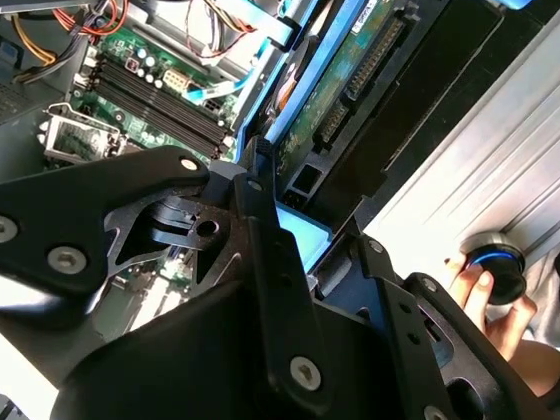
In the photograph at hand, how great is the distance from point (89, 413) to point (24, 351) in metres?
0.018

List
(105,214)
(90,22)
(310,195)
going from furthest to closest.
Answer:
(90,22) → (310,195) → (105,214)

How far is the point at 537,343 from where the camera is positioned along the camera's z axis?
0.611m

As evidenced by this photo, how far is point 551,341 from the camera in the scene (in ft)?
2.333

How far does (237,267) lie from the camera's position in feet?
0.300

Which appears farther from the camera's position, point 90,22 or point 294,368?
point 90,22

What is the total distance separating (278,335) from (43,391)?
0.039 metres

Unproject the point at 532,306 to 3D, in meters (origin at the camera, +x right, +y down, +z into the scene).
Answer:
(0.276, 0.105, 0.438)

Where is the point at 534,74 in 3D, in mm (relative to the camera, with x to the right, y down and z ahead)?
(225, -120, 353)

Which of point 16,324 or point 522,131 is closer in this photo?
point 16,324

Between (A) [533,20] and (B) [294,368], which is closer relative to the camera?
(B) [294,368]

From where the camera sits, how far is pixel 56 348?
64mm

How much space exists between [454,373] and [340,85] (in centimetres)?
8.5

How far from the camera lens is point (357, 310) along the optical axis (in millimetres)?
106

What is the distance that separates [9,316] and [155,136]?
0.348 m

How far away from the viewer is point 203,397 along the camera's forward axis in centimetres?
6.1

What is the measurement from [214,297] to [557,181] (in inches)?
17.10

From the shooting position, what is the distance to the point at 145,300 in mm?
447

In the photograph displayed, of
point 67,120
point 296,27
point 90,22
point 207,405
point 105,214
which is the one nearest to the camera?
point 207,405

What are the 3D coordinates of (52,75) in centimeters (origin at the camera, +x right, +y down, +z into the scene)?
(-22.1, -13.1, 37.2)

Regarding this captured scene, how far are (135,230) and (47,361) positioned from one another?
0.044 metres

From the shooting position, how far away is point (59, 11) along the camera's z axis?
0.299 m

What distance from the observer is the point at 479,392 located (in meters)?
0.094
